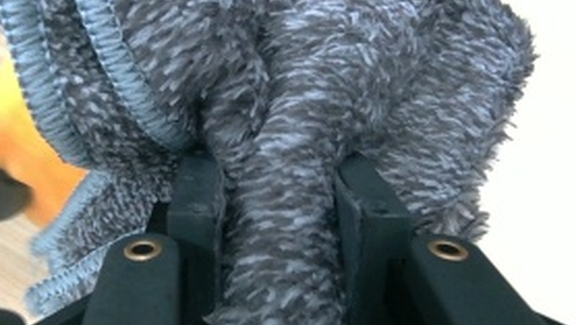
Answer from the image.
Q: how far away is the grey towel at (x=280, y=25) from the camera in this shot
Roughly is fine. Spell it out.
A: Nine centimetres
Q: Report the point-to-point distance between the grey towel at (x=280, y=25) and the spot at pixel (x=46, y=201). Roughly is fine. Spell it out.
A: Ten centimetres
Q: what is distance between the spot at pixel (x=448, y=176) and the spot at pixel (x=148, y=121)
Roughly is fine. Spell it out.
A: Seven centimetres
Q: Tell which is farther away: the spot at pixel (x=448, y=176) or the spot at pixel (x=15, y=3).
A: The spot at pixel (x=448, y=176)
